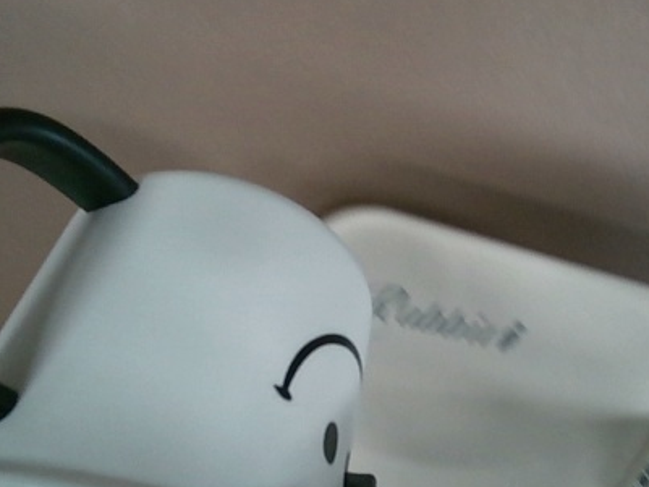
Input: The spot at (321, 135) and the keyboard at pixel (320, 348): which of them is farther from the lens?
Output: keyboard not visible
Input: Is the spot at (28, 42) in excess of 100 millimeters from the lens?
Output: yes
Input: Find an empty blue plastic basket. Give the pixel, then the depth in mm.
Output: not in the image
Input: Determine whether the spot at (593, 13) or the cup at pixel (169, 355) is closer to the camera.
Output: the cup at pixel (169, 355)
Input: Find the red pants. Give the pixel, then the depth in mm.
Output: no red pants in view
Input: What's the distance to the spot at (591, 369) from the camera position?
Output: 303 millimeters
